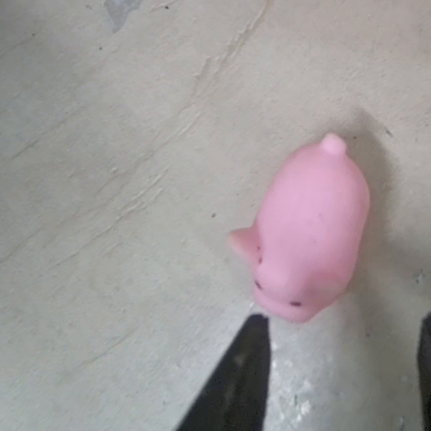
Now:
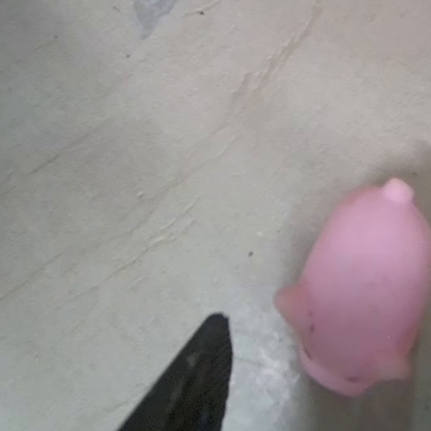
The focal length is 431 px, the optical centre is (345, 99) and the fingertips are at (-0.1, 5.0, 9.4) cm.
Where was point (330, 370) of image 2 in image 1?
[276, 299]
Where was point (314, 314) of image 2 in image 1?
[263, 254]
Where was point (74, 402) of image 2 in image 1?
[56, 358]
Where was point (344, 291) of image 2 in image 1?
[287, 230]
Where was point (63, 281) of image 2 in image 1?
[44, 252]
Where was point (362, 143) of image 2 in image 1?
[309, 114]
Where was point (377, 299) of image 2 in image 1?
[314, 233]
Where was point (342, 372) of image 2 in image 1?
[285, 298]
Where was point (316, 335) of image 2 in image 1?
[264, 271]
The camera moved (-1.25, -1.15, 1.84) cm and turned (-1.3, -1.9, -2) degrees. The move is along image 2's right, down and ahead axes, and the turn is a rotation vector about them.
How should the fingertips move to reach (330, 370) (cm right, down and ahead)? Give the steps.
Same point in image 1: (276, 299)
Lens distortion: small
Corrected for the turn = (276, 299) rotated by (1.3, 1.9, 2) degrees = (285, 284)
Disparity in y = 284 - 370 = -86 px
Pixels from centre = 284 - 99 = 185 px
Depth = (focal length · move down - pixels from centre · move ahead) / disparity = (431 · (-1.15) - 185 · 1.84) / (-86) = (-495.65 - 340.4) / (-86) = -836.05 / (-86) = 9.7 cm
Right of the camera ≈ -0.3 cm
Down from the camera ≈ 5.7 cm
From the fingertips = (right, down, depth) - fingertips = (-0.3, 5.7, 9.7) - (-0.1, 5.0, 9.4) = (-0.2, 0.7, 0.3) cm
Would closing now pinch that exact spot? yes
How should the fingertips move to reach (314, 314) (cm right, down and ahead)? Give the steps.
Same point in image 1: (263, 254)
Lens distortion: small
Corrected for the turn = (263, 254) rotated by (1.3, 1.9, 2) degrees = (273, 240)
Disparity in y = 240 - 314 = -74 px
Pixels from centre = 240 - 99 = 141 px
Depth = (focal length · move down - pixels from centre · move ahead) / disparity = (431 · (-1.15) - 141 · 1.84) / (-74) = (-495.65 - 259.44) / (-74) = -755.09 / (-74) = 10.2 cm
Right of the camera ≈ -0.7 cm
Down from the camera ≈ 4.8 cm
From the fingertips = (right, down, depth) - fingertips = (-0.7, 4.8, 10.2) - (-0.1, 5.0, 9.4) = (-0.6, -0.2, 0.8) cm
Would closing now pinch that exact spot? maybe
